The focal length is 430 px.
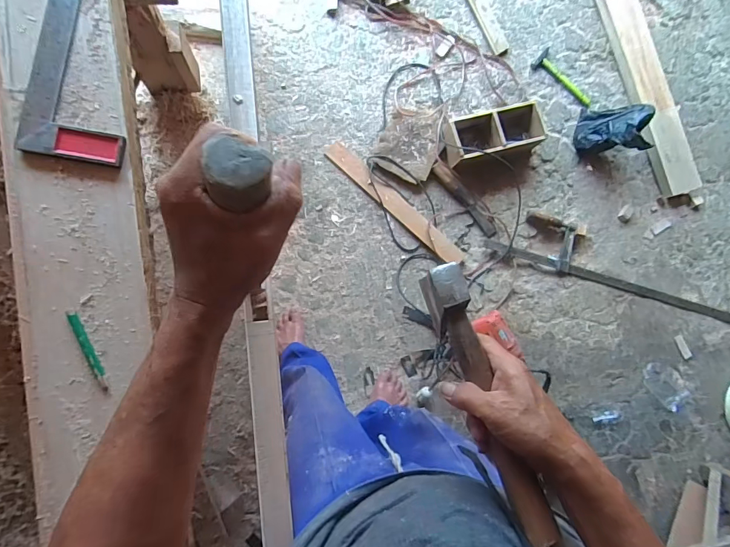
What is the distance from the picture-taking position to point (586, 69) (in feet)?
4.690

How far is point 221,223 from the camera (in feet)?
0.841

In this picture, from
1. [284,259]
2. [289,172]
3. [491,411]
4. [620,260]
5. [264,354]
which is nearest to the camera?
[289,172]

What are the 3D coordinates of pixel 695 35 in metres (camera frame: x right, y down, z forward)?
(1.152, -0.831, 1.491)

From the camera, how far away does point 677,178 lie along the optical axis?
1412 millimetres

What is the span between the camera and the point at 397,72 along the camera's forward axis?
1.346 meters

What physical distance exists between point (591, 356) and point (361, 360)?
2.372ft

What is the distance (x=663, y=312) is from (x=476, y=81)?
96.2 centimetres

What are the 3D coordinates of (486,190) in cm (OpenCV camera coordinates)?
(38.2, -26.2, 134.4)

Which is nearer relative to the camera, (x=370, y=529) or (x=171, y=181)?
(x=171, y=181)

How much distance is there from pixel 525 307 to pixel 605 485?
1.031m

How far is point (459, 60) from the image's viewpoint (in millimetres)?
1371

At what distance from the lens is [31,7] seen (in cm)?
55.1

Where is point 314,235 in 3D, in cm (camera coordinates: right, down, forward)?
(-15.1, -11.5, 127.7)

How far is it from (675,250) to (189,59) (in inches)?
61.41

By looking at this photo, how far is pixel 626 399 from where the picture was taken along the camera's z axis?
134.1 centimetres

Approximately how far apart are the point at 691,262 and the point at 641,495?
2.508 ft

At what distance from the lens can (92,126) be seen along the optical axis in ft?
1.816

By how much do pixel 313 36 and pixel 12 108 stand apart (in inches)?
38.88

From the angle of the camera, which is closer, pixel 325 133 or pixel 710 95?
pixel 325 133

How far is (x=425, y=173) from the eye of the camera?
130.1 centimetres

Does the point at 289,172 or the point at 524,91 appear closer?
the point at 289,172

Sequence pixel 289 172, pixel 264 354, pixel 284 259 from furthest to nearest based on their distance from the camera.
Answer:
pixel 284 259 → pixel 264 354 → pixel 289 172
